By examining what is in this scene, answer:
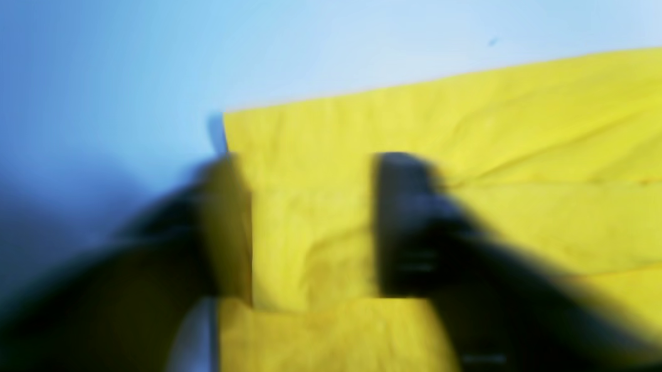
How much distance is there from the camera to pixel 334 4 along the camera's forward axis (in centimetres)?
24.0

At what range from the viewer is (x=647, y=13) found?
8.29 inches

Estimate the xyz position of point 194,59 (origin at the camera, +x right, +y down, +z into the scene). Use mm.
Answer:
(-102, -95, 247)

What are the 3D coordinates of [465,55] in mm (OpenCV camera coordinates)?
(86, -84, 223)

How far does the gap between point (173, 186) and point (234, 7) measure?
0.141m

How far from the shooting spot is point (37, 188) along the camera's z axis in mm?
249

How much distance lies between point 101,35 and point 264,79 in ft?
0.475

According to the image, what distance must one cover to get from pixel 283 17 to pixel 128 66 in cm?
12.6

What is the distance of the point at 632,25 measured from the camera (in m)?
0.211

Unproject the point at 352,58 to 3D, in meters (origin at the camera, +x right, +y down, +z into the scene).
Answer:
(0.015, -0.087, 0.233)

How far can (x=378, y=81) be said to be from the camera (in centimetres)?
22.8

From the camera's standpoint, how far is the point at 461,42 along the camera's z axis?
0.736ft

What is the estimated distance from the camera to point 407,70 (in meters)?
0.227

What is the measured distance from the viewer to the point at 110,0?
26.3cm

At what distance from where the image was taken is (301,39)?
0.239 m

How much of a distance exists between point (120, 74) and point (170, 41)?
1.88 inches

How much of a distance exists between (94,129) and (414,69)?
239 millimetres

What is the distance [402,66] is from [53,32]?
11.20 inches
